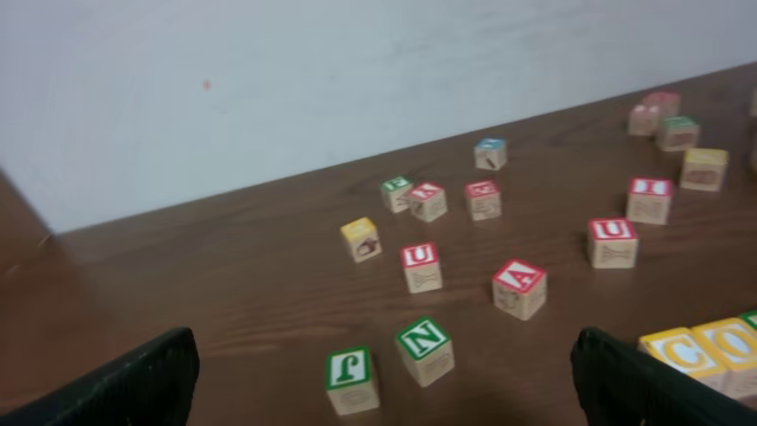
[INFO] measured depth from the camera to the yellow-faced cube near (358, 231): 0.393 m
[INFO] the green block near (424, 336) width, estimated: 0.028 m
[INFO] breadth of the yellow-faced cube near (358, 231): 0.032 m
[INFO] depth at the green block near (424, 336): 0.265 m
